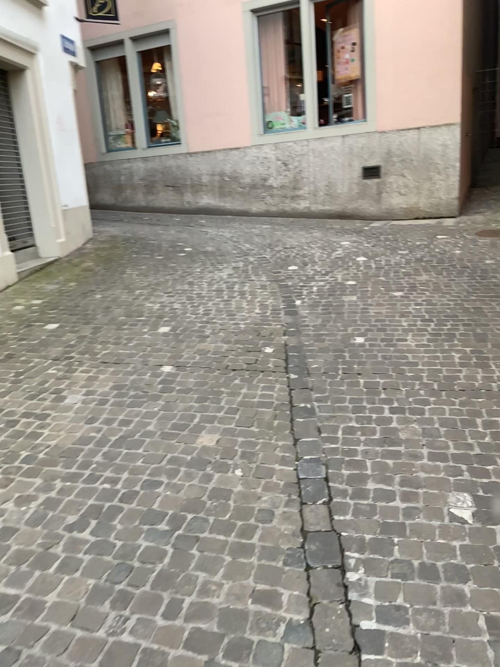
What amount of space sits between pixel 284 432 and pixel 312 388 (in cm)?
52

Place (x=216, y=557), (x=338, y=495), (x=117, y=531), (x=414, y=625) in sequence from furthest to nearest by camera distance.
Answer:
(x=338, y=495), (x=117, y=531), (x=216, y=557), (x=414, y=625)

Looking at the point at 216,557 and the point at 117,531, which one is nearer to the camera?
the point at 216,557

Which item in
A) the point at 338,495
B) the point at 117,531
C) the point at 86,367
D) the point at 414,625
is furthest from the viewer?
the point at 86,367

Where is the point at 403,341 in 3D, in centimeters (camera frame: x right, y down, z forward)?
(107, 10, 384)

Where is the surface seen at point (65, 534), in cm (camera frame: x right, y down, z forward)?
(-73, 82, 220)

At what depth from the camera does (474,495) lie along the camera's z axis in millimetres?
2236

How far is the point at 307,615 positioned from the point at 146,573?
59cm

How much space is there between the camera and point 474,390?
10.0ft

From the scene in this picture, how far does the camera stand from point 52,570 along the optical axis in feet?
6.63

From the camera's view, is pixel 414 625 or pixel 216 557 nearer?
pixel 414 625

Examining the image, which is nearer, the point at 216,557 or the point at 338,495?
the point at 216,557

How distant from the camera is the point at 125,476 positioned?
2.55 meters

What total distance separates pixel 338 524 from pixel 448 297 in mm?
2896

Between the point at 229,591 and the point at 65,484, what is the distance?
3.27 feet

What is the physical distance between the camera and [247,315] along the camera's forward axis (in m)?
4.65

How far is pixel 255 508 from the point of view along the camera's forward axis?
2.31 m

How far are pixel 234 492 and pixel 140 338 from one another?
2113 mm

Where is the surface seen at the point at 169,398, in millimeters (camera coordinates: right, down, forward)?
(-469, 427, 3287)

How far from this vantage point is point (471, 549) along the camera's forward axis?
1.97m

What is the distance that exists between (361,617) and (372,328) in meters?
2.58

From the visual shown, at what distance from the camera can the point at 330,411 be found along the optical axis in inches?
119

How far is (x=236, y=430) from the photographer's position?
291 cm
